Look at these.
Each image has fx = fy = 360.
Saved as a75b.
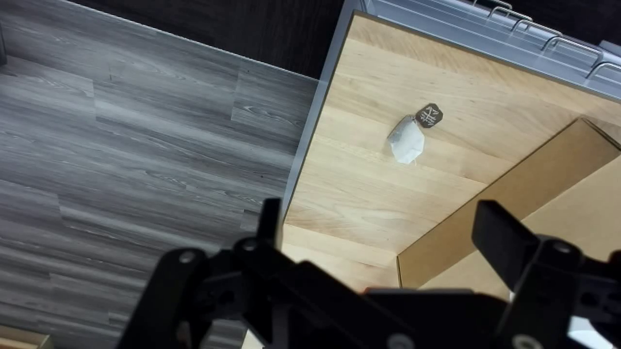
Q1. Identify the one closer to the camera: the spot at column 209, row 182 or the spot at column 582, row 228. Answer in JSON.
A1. {"result": "spot at column 582, row 228"}

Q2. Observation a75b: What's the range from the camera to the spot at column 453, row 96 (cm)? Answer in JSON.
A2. {"result_cm": 42.3}

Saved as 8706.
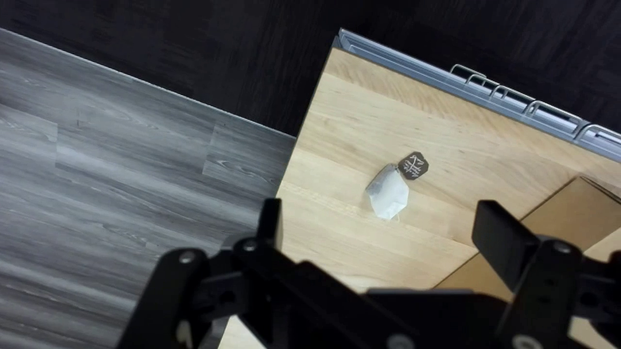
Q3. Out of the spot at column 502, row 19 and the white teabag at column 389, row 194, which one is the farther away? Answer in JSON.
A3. {"result": "spot at column 502, row 19"}

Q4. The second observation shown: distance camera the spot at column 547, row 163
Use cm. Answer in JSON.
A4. {"result_cm": 37.8}

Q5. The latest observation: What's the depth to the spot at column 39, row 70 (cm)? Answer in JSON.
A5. {"result_cm": 121.6}

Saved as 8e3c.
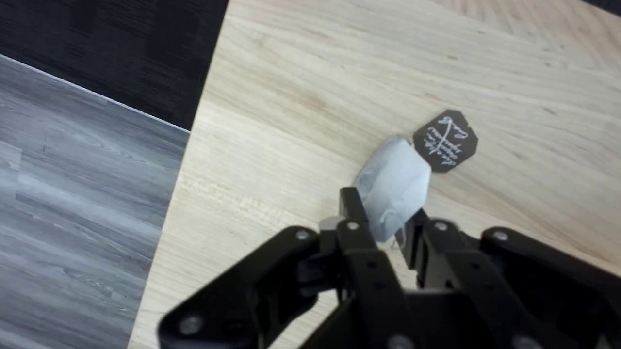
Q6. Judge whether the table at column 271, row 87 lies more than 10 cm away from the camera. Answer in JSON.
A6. {"result": true}

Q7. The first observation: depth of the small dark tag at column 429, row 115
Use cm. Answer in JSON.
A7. {"result_cm": 43.8}

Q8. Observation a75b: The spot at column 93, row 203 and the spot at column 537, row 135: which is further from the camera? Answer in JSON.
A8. {"result": "spot at column 93, row 203"}

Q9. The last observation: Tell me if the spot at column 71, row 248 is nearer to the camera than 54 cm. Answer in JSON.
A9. {"result": false}

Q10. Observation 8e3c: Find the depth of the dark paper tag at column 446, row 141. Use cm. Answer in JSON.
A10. {"result_cm": 18.3}

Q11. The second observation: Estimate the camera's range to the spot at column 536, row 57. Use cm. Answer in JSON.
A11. {"result_cm": 112.1}

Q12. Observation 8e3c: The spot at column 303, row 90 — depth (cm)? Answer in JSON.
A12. {"result_cm": 18.4}

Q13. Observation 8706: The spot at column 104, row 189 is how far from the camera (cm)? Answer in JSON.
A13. {"result_cm": 140.3}

